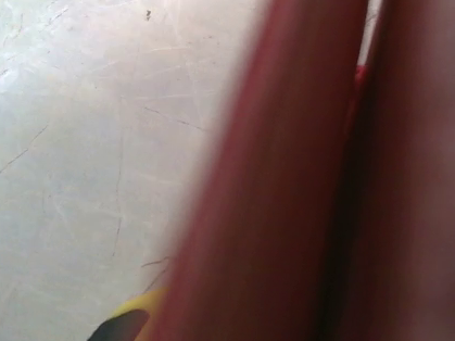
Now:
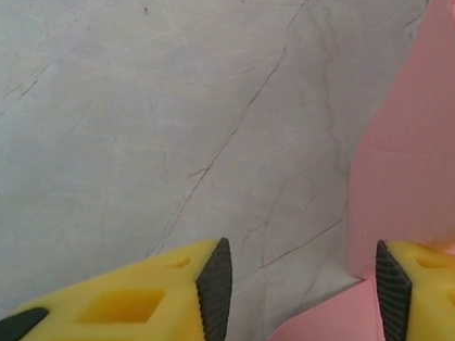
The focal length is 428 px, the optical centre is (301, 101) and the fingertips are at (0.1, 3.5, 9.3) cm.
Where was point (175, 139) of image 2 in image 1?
[140, 203]
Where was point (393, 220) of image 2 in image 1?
out of view
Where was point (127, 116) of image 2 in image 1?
[85, 157]
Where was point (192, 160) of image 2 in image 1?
[156, 240]
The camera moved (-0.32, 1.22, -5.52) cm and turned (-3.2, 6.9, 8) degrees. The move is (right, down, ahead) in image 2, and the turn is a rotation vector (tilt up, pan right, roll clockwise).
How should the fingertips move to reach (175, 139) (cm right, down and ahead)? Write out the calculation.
In image 1: (140, 203)
Lens distortion: small
Without the rotation = (140, 203) rotated by (3.2, -6.9, -8) degrees = (96, 209)
Disparity in x = 96 - 175 = -79 px
Pixels from centre = 96 - 301 = -205 px
Depth = (focal length × move right - pixels from centre × move ahead) / disparity = (428 × (-0.32) - (-205) × (-5.52)) / (-79) = (-136.96 - 1131.6) / (-79) = -1268.56 / (-79) = 16.1 cm
Right of the camera = (x - centre x) × depth / focal length = (175 - 301) × 16.1 / 428 = -4.7 cm
Down from the camera = (y - centre y) × depth / focal length = (139 - 101) × 16.1 / 428 = 1.4 cm
From the fingertips = (right, down, depth) - fingertips = (-4.7, 1.4, 16.1) - (0.1, 3.5, 9.3) = (-4.8, -2.1, 6.8) cm
Between the fingers? no
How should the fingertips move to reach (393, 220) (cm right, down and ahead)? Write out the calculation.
In image 1: out of view, so can't triangulate
Depth by eye ≈ 10.2 cm
Right of the camera = (x - centre x) × depth / focal length = (393 - 301) × 10.2 / 428 = 2.2 cm
Down from the camera = (y - centre y) × depth / focal length = (220 - 101) × 10.2 / 428 = 2.8 cm
From the fingertips = (right, down, depth) - fingertips = (2.2, 2.8, 10.2) - (0.1, 3.5, 9.3) = (2.1, -0.7, 0.9) cm
Between the fingers? maybe
